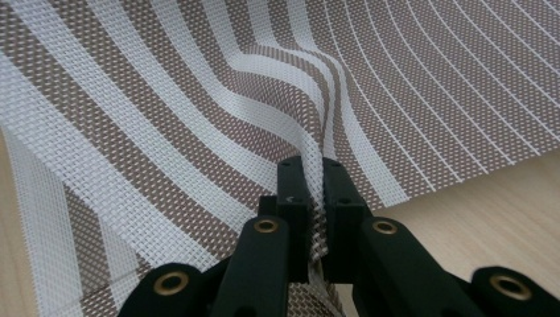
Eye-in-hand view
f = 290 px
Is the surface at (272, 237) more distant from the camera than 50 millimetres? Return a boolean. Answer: True
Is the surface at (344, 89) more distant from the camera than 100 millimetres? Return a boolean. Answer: True
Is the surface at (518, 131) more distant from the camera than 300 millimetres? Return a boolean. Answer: False
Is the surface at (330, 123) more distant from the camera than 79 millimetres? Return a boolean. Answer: True
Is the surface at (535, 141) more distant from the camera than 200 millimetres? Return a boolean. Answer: False
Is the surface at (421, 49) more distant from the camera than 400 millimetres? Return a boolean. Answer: False
